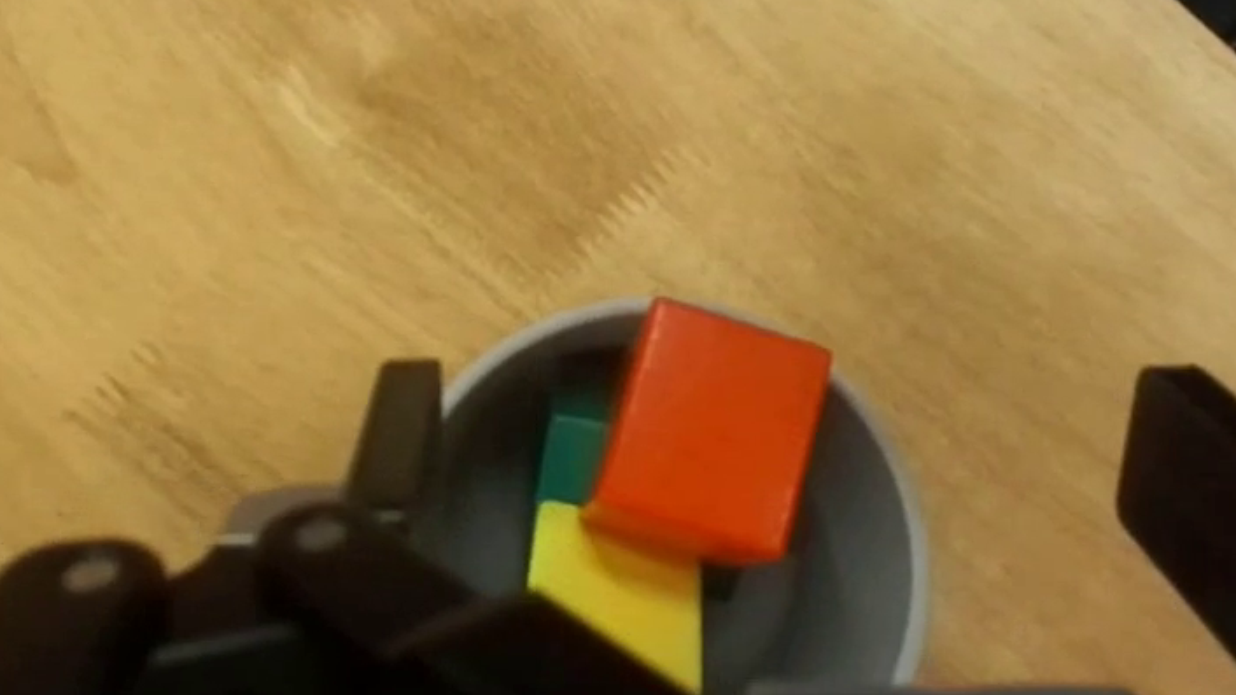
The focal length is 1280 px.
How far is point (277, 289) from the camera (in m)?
0.259
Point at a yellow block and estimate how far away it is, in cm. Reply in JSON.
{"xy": [622, 587], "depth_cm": 20.2}
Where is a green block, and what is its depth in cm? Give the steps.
Position in the image: (573, 457)
Edges: (561, 503), (584, 387)
Span in pixels = sqrt((584 - 561)^2 + (503 - 387)^2) = 118 px
Real span: about 2.1 cm
Distance from the camera = focal length * real span / span in pixels = 1280 * 2.1 / 118 = 22.8 cm
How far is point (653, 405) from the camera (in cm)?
19.9
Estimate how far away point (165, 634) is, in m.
0.107
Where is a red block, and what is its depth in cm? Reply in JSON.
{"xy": [718, 435], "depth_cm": 19.8}
